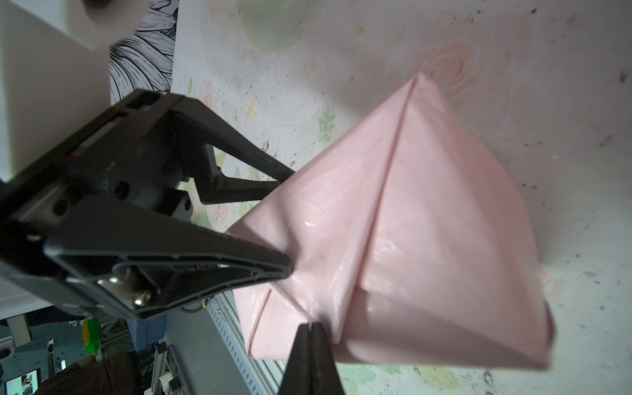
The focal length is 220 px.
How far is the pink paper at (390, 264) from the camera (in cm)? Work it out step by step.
Real size ≈ 8.1 cm
Edges: (388, 363), (394, 93)
Size in pixels = √((394 − 388)² + (363 − 93)²) = 270 px
Depth = focal length × real size / size in pixels = 220 × 8.1 / 270 = 6.6 cm
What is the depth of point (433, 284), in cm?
6.1
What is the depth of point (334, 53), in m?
0.226
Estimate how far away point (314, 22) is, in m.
0.237
